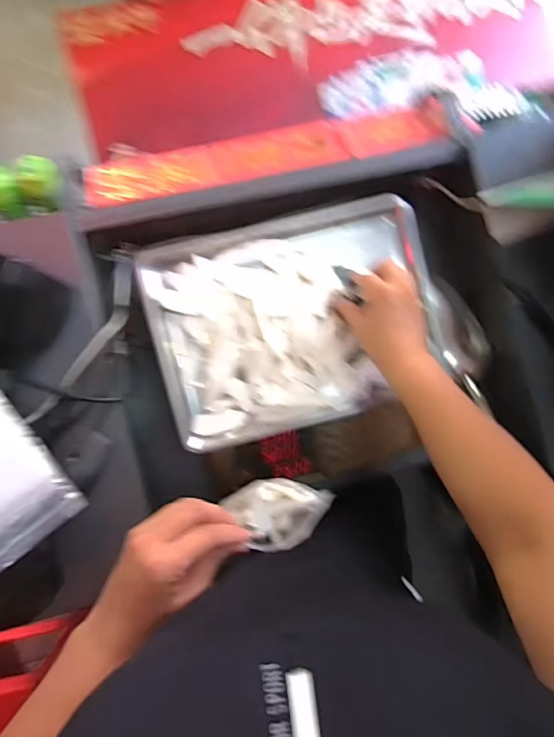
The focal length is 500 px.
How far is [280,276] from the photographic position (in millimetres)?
640

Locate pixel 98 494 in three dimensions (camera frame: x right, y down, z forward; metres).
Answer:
(-0.223, 0.157, 0.623)

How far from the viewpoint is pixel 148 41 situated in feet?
5.19

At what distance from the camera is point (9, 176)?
694 millimetres

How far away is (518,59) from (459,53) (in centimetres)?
26.9

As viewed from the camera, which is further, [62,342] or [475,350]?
[475,350]

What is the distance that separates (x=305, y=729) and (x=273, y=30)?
1934mm

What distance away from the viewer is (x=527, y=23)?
188.3 centimetres

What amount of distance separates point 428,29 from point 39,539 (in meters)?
2.05

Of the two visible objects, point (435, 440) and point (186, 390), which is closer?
point (435, 440)

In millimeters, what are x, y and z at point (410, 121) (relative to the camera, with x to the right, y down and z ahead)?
(198, -366, 744)

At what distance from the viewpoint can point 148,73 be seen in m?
1.56

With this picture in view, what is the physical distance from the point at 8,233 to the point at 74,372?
0.24 metres

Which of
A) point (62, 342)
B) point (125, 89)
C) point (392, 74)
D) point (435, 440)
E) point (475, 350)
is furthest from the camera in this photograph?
point (392, 74)

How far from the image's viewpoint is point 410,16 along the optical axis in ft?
5.79

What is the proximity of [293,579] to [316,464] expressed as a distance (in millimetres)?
322

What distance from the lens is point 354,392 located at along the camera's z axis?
0.65 metres

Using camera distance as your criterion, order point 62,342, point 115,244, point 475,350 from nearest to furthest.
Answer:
point 62,342
point 115,244
point 475,350

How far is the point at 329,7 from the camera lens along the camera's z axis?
1700mm

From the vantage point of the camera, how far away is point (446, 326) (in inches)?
30.89

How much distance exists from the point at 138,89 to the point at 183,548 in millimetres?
1577

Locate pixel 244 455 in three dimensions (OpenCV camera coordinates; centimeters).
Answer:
(-4.5, 12.1, 68.7)

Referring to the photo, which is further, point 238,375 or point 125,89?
point 125,89
